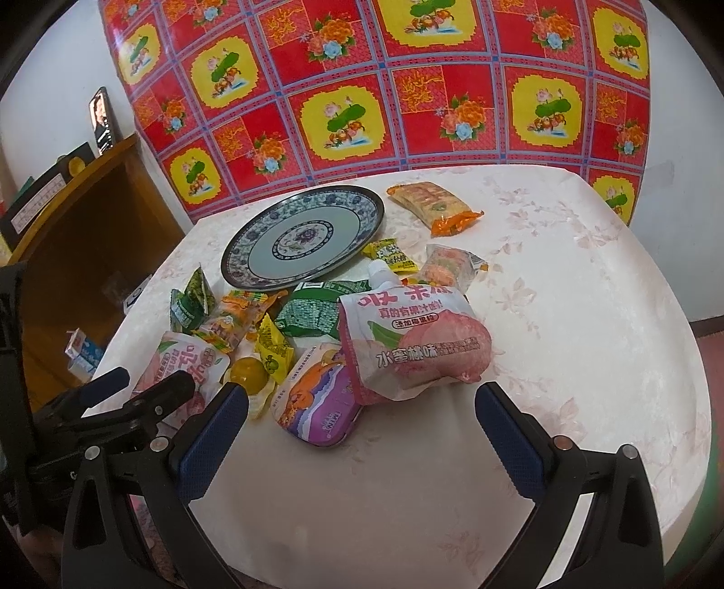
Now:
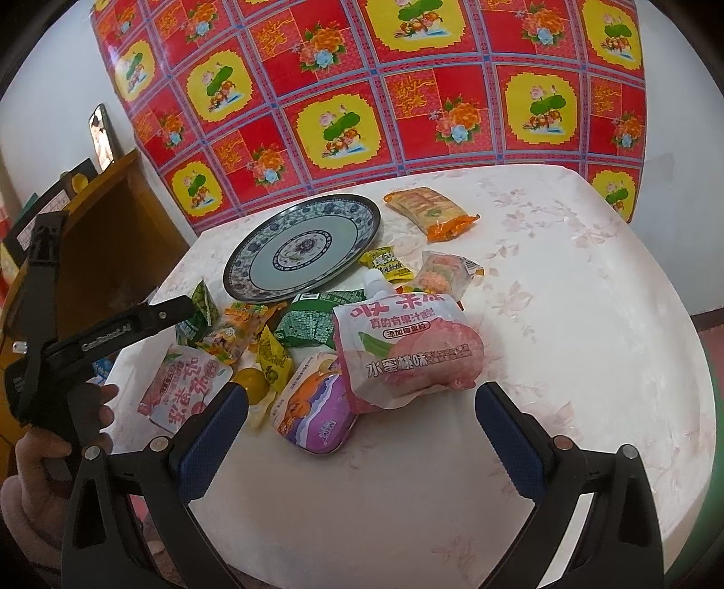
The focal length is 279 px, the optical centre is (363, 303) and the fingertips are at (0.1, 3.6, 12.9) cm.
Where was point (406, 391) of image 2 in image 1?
[414, 382]
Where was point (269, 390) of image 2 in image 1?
[269, 380]
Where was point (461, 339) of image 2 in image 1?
[469, 332]
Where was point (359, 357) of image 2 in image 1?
[368, 346]
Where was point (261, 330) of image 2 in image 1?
[261, 319]
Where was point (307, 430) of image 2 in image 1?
[310, 422]
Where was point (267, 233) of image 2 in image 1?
[267, 221]
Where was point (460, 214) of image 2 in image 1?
[464, 209]
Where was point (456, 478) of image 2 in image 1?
[461, 474]
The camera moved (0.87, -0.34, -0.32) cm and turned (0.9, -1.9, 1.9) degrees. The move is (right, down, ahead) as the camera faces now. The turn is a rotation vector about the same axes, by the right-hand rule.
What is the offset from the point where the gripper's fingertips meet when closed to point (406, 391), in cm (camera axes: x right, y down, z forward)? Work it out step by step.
Match in image 1: (414, 382)
Lens distortion: small
Corrected for the turn = (414, 382) rotated by (-0.9, 1.9, -1.9) degrees = (427, 385)
Parallax in x = 427 - 406 = 21 px
Pixels from centre = 427 - 363 = 64 px
Depth = (focal length · move right - pixels from centre · move ahead) / parallax = (279 · 0.87 - 64 · (-0.32)) / 21 = (242.73 - (-20.48)) / 21 = 263.21 / 21 = 12.5 cm
Right of the camera = (x - centre x) · depth / focal length = (406 - 363) · 12.5 / 279 = 1.9 cm
Down from the camera = (y - centre y) · depth / focal length = (391 - 303) · 12.5 / 279 = 3.9 cm
Offset = (right, down, depth) - fingertips = (1.9, 3.9, 12.5) - (0.1, 3.6, 12.9) = (1.8, 0.3, -0.4) cm
Would the fingertips close on that exact spot? yes
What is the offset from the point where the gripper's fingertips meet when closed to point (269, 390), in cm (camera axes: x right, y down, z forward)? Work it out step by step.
Match in image 1: (269, 380)
Lens distortion: small
Corrected for the turn = (269, 380) rotated by (-0.9, 1.9, -1.9) degrees = (281, 387)
Parallax in x = 281 - 269 = 12 px
Pixels from centre = 281 - 363 = -82 px
Depth = (focal length · move right - pixels from centre · move ahead) / parallax = (279 · 0.87 - (-82) · (-0.32)) / 12 = (242.73 - 26.24) / 12 = 216.49 / 12 = 18.0 cm
Right of the camera ≈ -6.5 cm
Down from the camera ≈ 6.1 cm
Offset = (right, down, depth) - fingertips = (-6.5, 6.1, 18.0) - (0.1, 3.6, 12.9) = (-6.6, 2.5, 5.1) cm
Would the fingertips close on that exact spot? no
